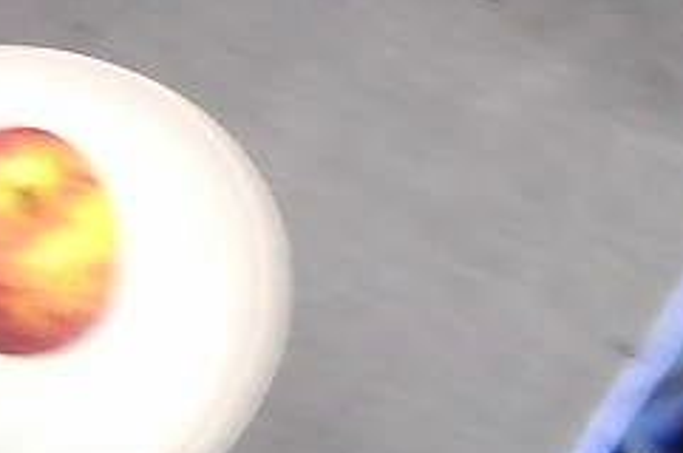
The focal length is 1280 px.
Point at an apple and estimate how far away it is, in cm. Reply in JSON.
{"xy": [21, 230], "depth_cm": 42.8}
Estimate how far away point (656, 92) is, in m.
0.517
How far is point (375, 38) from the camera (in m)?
0.530
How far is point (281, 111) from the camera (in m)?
0.516
